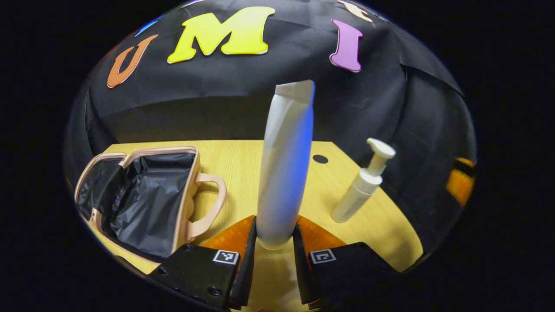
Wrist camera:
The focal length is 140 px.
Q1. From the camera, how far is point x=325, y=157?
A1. 44.2 centimetres

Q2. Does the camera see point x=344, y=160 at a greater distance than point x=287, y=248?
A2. Yes

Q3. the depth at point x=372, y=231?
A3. 19.8 centimetres

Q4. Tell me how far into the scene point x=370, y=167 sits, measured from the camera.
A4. 16.1 centimetres

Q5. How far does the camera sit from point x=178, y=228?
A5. 11.5 centimetres

